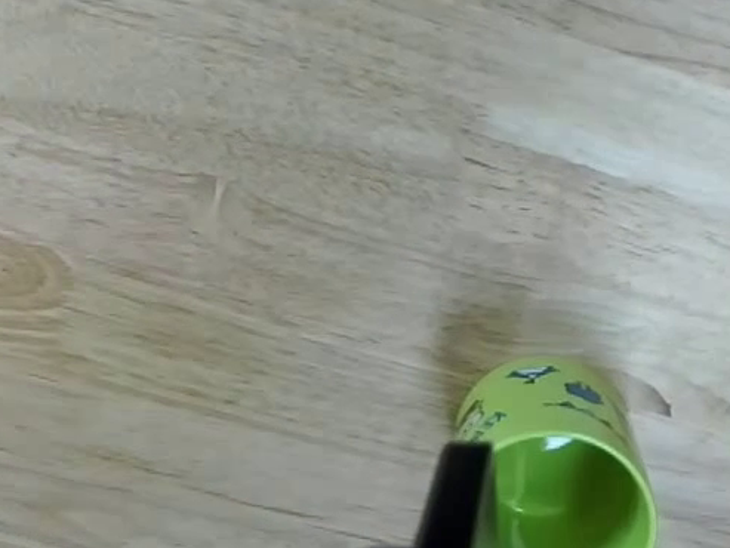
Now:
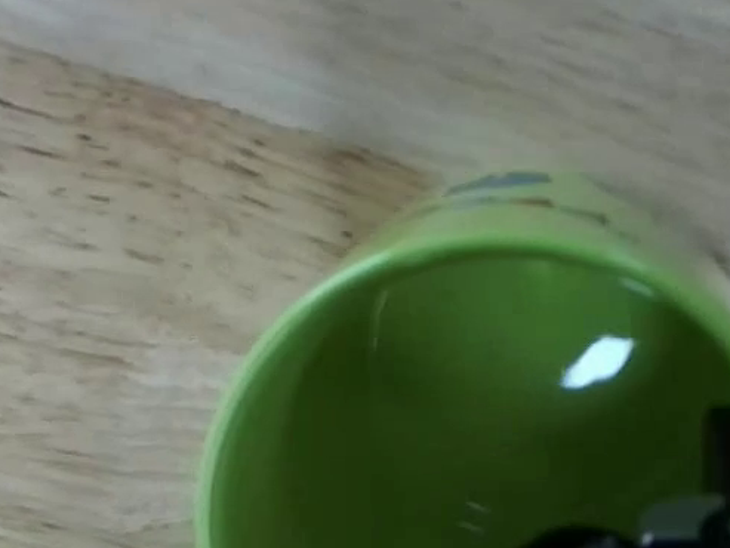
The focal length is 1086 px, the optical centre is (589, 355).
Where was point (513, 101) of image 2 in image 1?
[719, 164]
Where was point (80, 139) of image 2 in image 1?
[519, 182]
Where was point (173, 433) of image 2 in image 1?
[544, 323]
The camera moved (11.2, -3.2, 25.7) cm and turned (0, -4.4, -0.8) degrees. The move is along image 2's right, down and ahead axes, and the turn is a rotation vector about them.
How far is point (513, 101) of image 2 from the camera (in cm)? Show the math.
Same point in image 1: (719, 164)
Lens distortion: small
Without the rotation = (719, 164) rotated by (0, 4.4, 0.8) degrees = (807, 164)
Shift in x = 807 - 513 = 294 px
Pixels from centre = 807 - 589 = 218 px
Depth = (focal length * move right - pixels from centre * move ahead) / shift = (1086 * 11.2 - 218 * 25.7) / 294 = (12163.2 - 5602.6) / 294 = 6560.6 / 294 = 22.3 cm
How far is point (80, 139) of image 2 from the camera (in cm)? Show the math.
Same point in image 1: (519, 182)
Lens distortion: small
Without the rotation = (519, 182) rotated by (0, 4.4, 0.8) degrees = (605, 182)
Shift in x = 605 - 80 = 525 px
Pixels from centre = 605 - 589 = 16 px
Depth = (focal length * move right - pixels from centre * move ahead) / shift = (1086 * 11.2 - 16 * 25.7) / 525 = (12163.2 - 411.2) / 525 = 11752 / 525 = 22.4 cm
